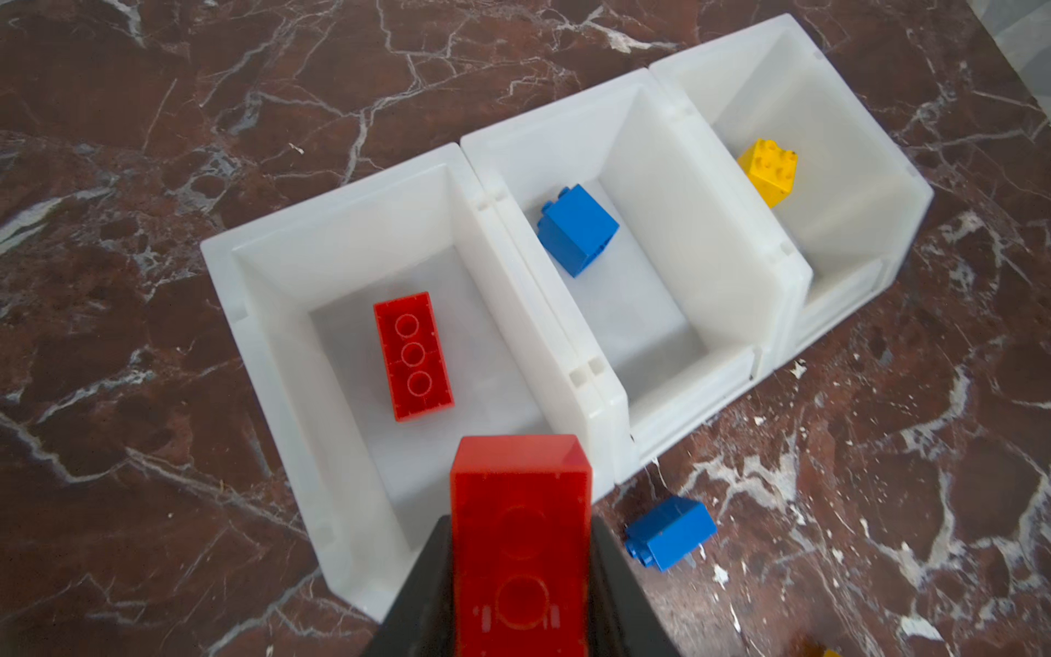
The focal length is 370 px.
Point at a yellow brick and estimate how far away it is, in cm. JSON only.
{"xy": [768, 165], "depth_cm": 25.4}
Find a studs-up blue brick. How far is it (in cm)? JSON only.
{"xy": [578, 226], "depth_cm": 23.2}
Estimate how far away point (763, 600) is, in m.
0.222
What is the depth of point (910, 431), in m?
0.265
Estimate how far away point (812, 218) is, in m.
0.277
